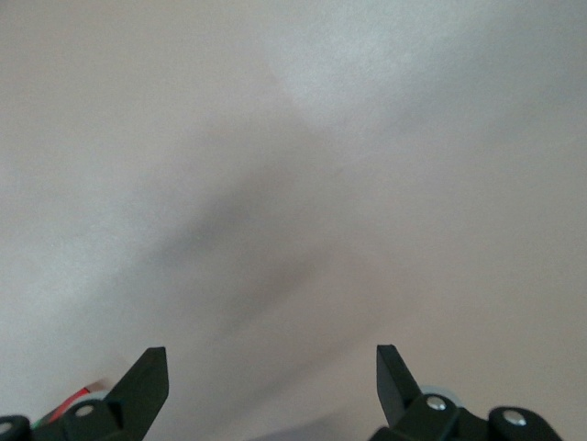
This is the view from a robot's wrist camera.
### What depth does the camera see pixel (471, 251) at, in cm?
36.4

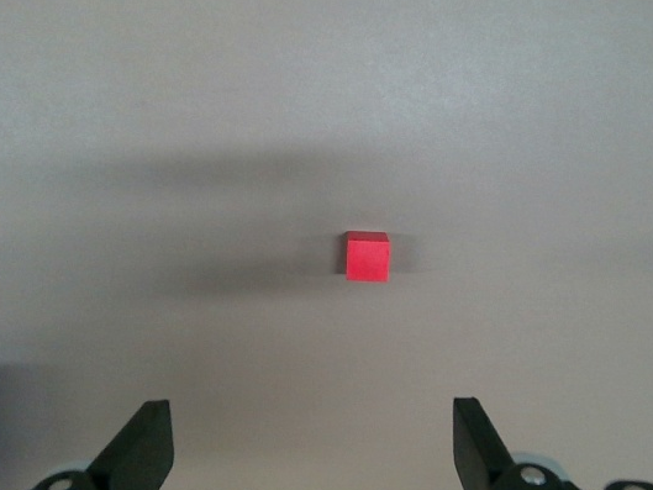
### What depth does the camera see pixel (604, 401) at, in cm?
46.0

